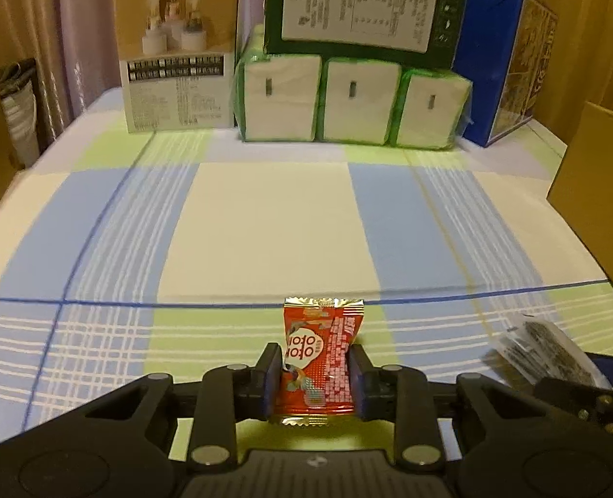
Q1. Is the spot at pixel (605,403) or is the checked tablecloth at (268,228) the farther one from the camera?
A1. the checked tablecloth at (268,228)

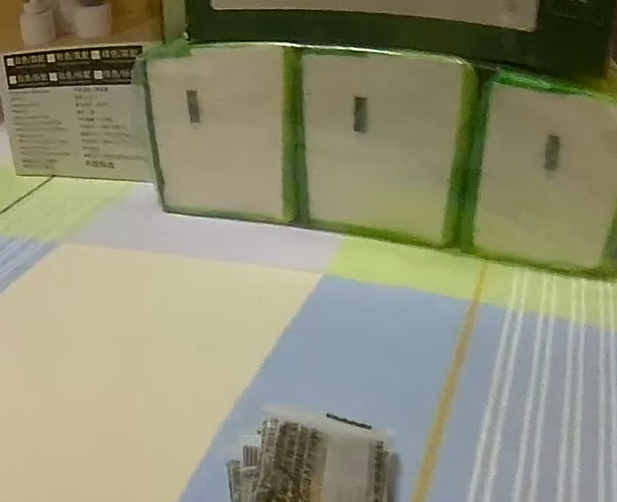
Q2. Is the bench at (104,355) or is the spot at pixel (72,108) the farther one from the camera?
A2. the spot at pixel (72,108)

